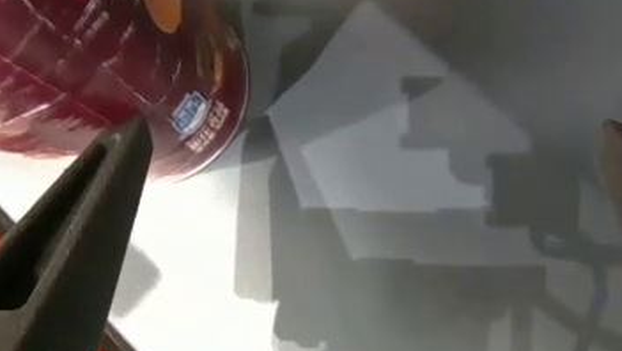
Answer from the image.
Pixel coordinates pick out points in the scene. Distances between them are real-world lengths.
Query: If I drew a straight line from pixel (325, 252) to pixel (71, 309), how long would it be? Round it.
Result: 12 cm
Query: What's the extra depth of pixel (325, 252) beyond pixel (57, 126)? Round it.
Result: 9 cm
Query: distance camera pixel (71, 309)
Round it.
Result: 9 cm
